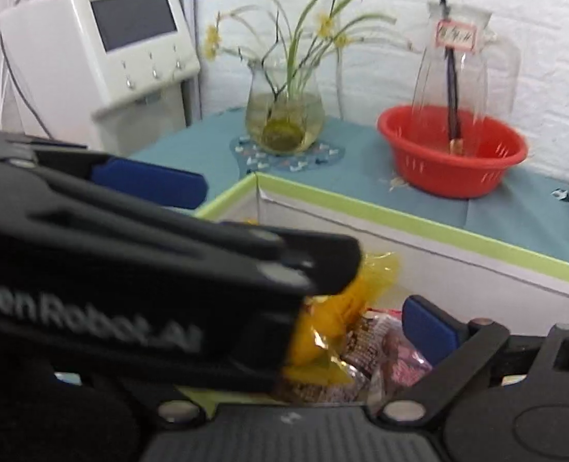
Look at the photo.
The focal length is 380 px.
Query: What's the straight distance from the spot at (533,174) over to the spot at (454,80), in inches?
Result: Best guess: 7.4 inches.
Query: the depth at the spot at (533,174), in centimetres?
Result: I'd estimate 45.6 centimetres.
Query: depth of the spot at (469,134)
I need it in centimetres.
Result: I'd estimate 42.6 centimetres.
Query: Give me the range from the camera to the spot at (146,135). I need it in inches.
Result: The depth is 27.1 inches.
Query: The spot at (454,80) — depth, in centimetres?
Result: 40.0 centimetres from the camera.
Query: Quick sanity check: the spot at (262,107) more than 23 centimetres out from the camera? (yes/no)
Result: Yes.
